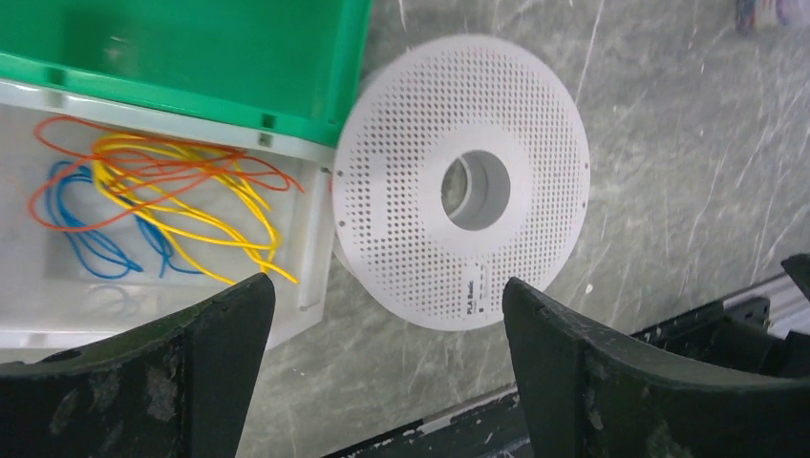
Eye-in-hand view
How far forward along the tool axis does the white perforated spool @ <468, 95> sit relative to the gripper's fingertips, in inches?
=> 6.1 inches
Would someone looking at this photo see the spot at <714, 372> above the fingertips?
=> no
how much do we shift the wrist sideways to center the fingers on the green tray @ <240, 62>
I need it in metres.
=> left 0.104 metres
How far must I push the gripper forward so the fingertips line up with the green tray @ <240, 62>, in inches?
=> 7.0 inches
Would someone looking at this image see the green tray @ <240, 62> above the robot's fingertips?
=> yes
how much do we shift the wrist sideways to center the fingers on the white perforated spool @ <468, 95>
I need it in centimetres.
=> right 4.6 centimetres
